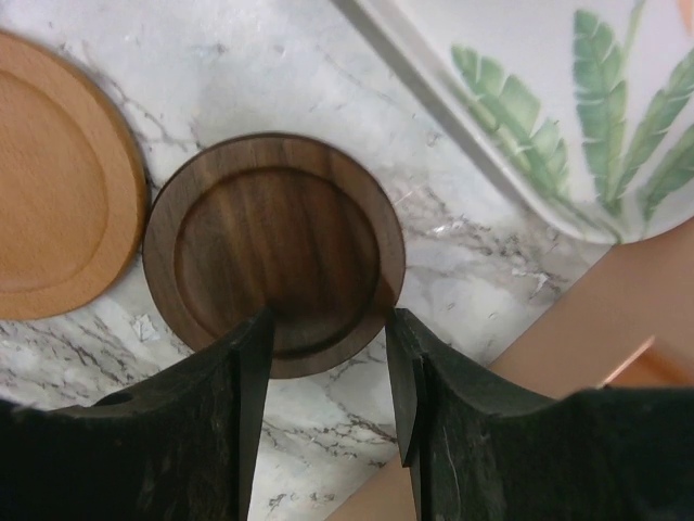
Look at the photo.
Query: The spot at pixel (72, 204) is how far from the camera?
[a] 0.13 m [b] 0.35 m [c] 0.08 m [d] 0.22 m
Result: [a]
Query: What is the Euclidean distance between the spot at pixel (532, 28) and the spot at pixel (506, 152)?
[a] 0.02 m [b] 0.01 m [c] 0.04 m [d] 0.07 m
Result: [c]
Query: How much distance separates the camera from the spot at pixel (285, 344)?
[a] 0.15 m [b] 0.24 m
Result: [a]
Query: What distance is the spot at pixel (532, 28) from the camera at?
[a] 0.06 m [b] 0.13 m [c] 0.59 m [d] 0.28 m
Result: [b]
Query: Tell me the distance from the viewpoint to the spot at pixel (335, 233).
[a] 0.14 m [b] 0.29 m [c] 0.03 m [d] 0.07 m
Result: [a]
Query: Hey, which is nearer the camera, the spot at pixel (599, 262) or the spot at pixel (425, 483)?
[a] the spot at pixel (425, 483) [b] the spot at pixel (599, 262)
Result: [a]
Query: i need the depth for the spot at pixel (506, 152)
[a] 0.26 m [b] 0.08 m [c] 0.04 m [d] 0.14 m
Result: [d]
